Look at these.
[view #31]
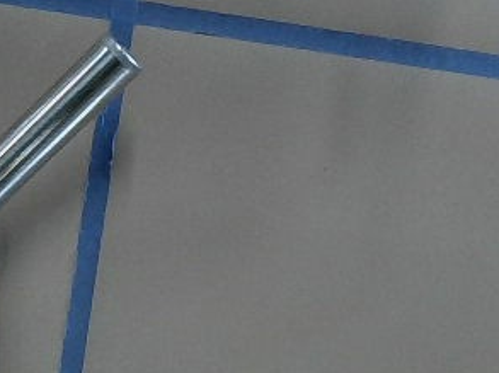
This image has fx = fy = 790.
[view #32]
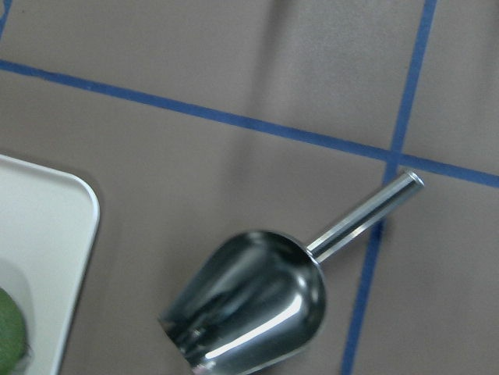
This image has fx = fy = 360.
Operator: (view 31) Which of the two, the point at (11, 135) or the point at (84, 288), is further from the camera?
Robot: the point at (84, 288)
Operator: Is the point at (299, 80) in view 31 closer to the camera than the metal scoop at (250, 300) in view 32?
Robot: no
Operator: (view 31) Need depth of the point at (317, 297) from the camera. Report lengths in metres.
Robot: 0.350 metres
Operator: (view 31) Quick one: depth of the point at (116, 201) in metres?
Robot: 0.336 metres
